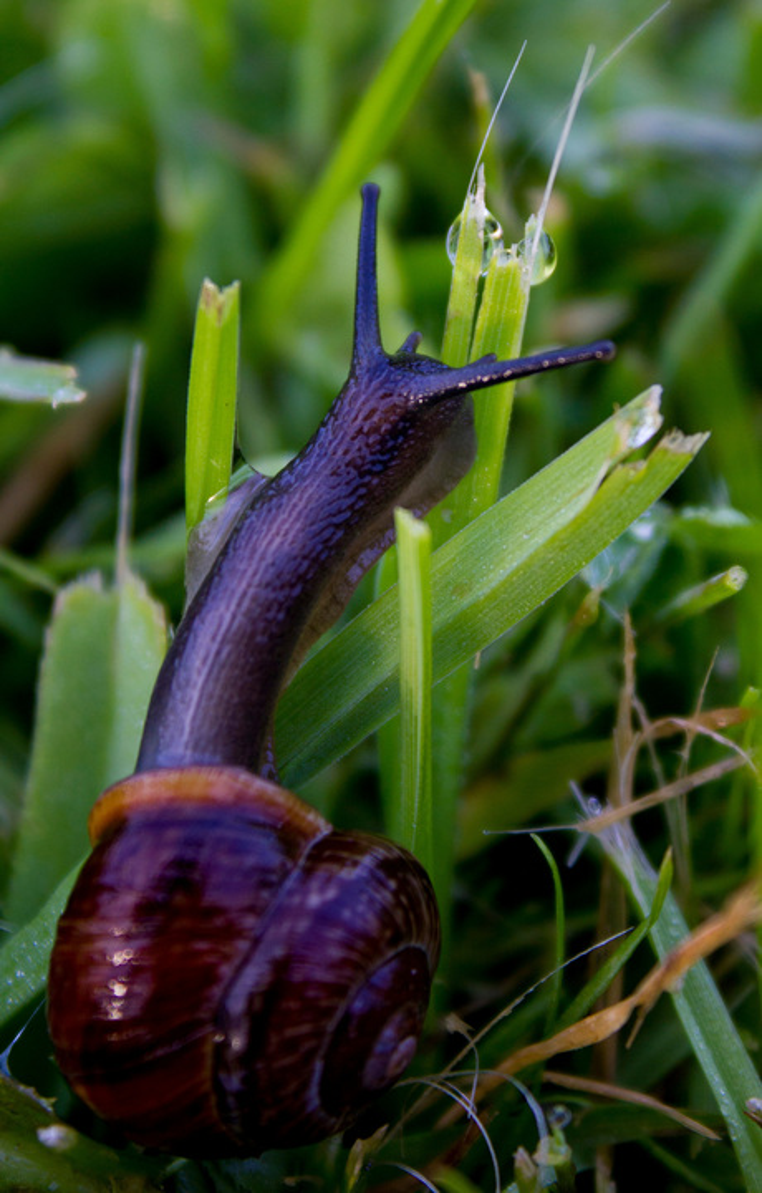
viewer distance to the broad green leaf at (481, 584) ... 8 cm.
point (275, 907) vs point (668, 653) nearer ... Point (275, 907).
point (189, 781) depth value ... 7 cm.
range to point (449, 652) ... 8 cm.
